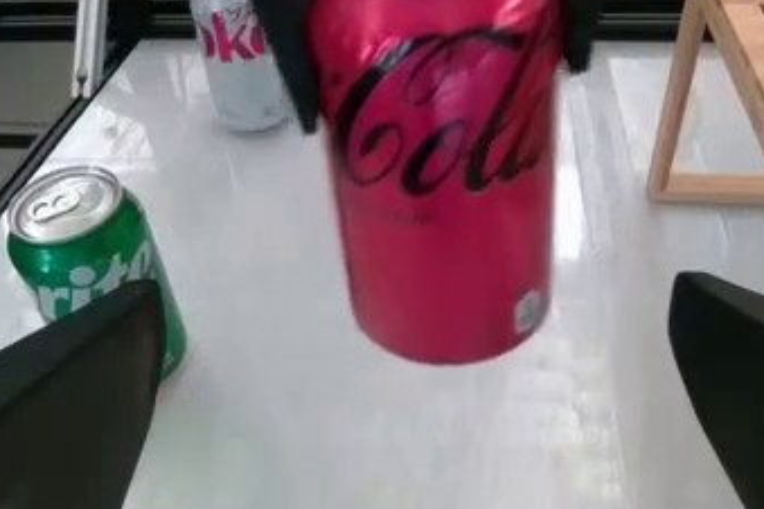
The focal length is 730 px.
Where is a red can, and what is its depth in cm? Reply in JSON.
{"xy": [436, 5], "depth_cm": 15.6}
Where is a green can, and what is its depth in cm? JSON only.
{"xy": [80, 239], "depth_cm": 33.3}
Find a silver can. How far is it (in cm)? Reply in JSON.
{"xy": [246, 86], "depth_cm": 57.4}
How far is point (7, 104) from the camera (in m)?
2.474
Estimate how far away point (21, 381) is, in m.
0.073
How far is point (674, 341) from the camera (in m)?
0.107
